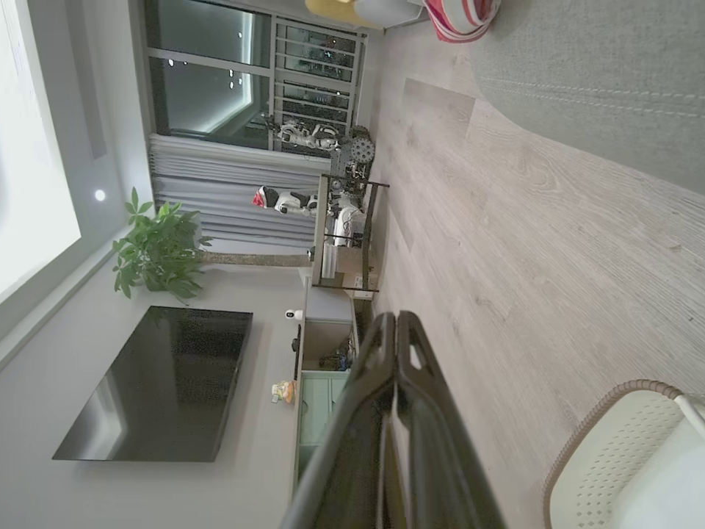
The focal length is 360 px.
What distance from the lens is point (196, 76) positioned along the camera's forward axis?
3.719m

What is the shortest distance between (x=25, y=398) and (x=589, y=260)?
2993 mm

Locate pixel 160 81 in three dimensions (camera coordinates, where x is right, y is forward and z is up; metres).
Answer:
(-1.841, 3.737, 1.762)

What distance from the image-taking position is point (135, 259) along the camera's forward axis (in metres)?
3.628

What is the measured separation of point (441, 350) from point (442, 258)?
34.2 centimetres

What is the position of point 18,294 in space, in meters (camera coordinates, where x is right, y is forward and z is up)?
(-2.391, 2.856, -0.214)

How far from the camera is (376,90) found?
11.205ft

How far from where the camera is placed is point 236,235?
416.8 cm

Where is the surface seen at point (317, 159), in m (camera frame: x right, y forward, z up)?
(-0.349, 3.880, 1.088)

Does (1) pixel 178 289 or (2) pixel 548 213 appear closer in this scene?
(2) pixel 548 213

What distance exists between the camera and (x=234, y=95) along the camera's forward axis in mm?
3815

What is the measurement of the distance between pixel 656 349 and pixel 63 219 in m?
4.092

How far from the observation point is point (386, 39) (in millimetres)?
3001

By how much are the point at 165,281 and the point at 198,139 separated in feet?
4.869

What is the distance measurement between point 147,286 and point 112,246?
735 mm

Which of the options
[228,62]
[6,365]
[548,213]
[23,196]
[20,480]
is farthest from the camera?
[228,62]

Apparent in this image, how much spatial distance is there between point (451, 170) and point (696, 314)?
1.025 m

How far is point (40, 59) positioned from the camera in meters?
2.752

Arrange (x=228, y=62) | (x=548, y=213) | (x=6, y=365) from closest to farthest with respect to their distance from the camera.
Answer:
(x=548, y=213), (x=6, y=365), (x=228, y=62)

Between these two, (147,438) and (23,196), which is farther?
(23,196)

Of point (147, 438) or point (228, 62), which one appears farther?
point (228, 62)

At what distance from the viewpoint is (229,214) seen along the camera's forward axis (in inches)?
160.50

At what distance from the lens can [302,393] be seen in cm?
192.7
